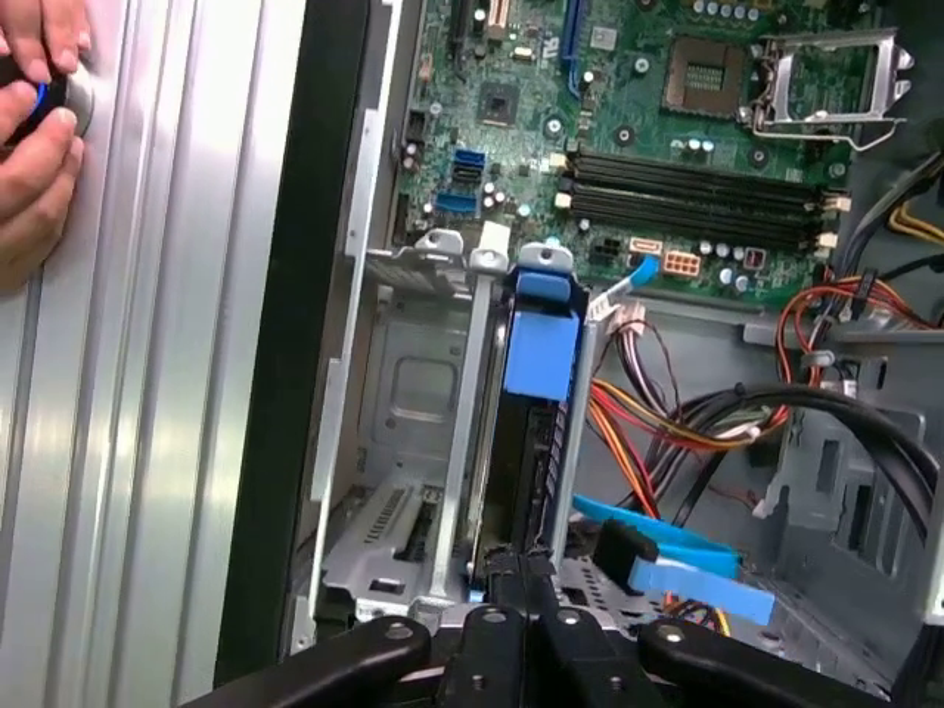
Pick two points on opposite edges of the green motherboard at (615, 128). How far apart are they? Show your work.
True size ~ 24.2 cm
Opposite edges: (411, 101), (848, 159)
Apparent size = sqrt((848 - 411)**2 + (159 - 101)**2) = 441 px
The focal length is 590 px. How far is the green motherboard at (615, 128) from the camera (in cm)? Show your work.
Distance = focal length * true size / apparent size = 590 * 24.2 / 441 = 32.4 cm
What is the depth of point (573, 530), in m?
0.279
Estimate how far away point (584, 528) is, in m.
0.277
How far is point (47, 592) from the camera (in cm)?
35.5
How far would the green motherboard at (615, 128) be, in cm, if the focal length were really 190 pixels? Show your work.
Distance = focal length * true size / apparent size = 190 * 24.2 / 441 = 10.4 cm
